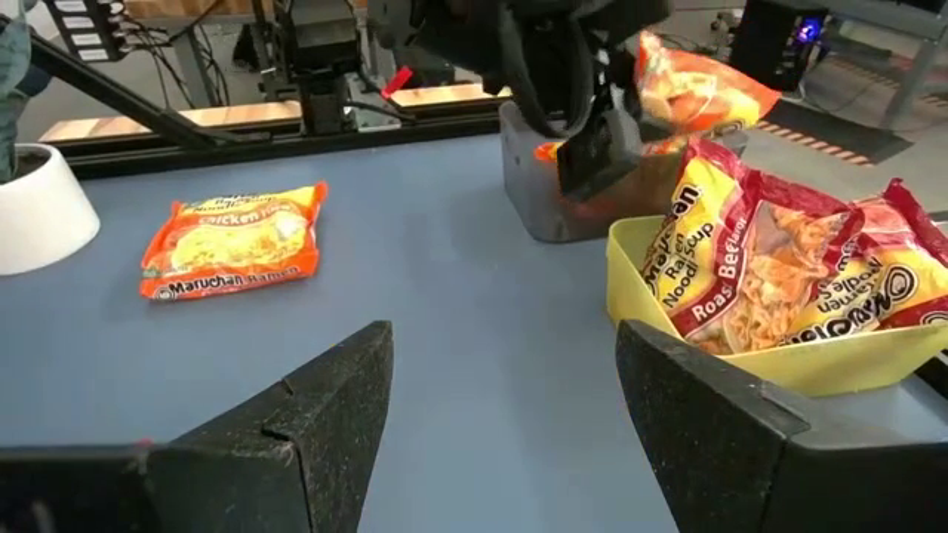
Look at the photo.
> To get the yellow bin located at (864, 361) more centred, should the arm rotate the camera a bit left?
no
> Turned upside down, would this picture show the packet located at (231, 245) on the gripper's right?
yes
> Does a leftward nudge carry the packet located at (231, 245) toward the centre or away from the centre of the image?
away from the centre
